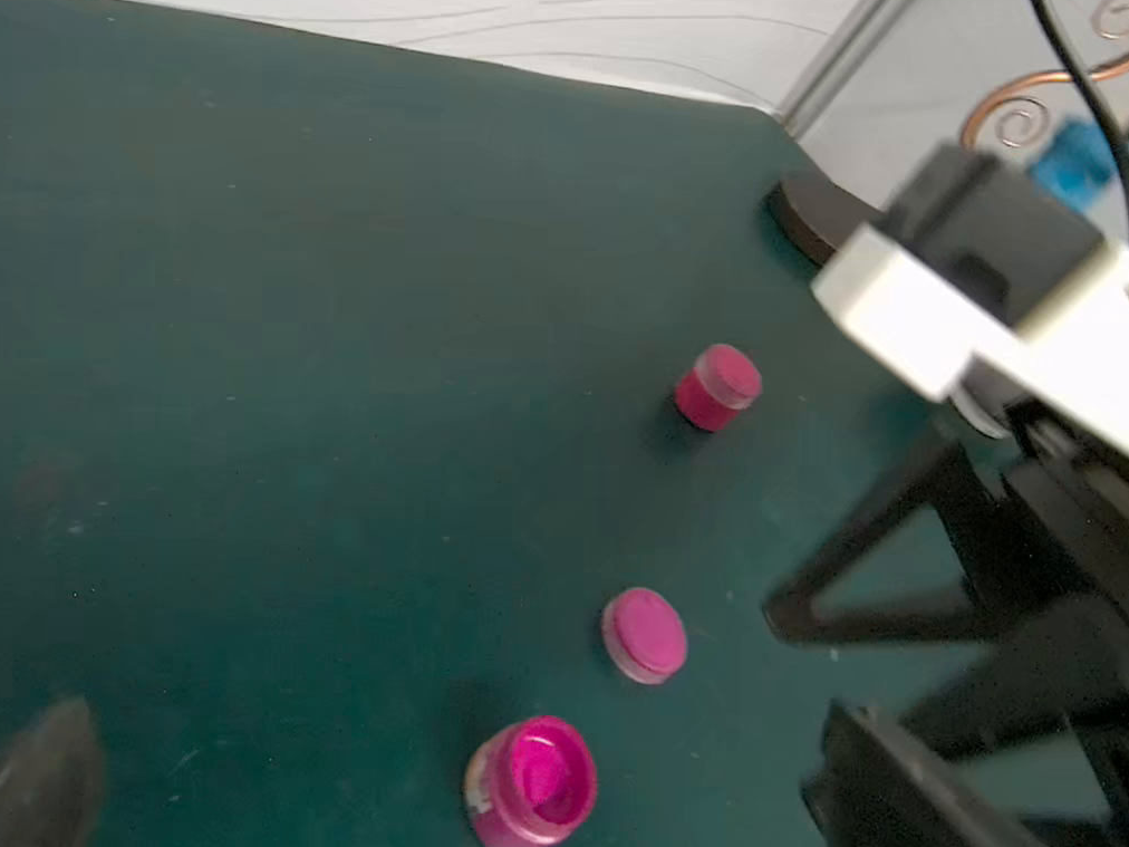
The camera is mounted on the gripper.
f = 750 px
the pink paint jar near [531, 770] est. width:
0.042 m.
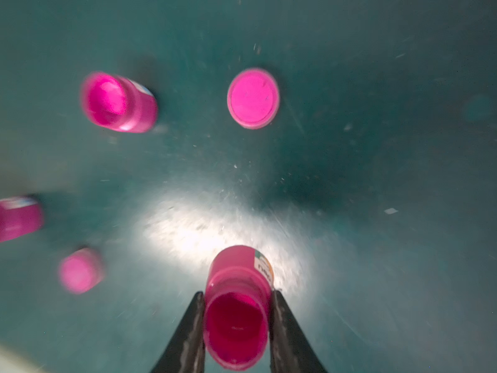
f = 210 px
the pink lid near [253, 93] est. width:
0.034 m.
